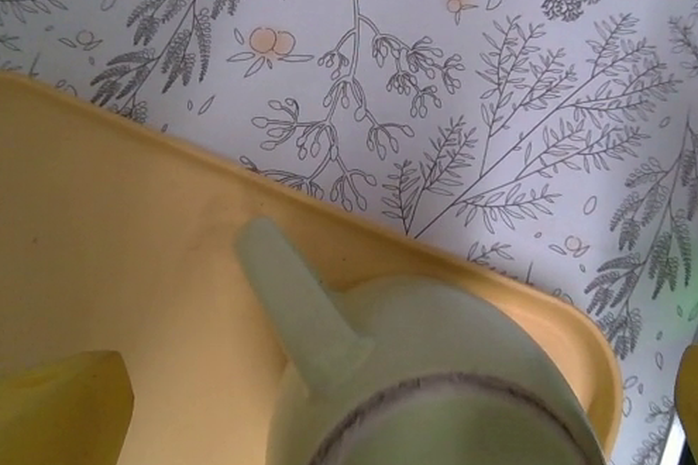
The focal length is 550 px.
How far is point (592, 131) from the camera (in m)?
0.217
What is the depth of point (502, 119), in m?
0.214
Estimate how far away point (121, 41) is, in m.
0.208
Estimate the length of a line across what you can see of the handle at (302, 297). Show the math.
Real span: about 1.4 cm
Edges: (272, 322), (321, 282)
Span in pixels = sqrt((321 - 272)^2 + (322 - 282)^2) = 63 px
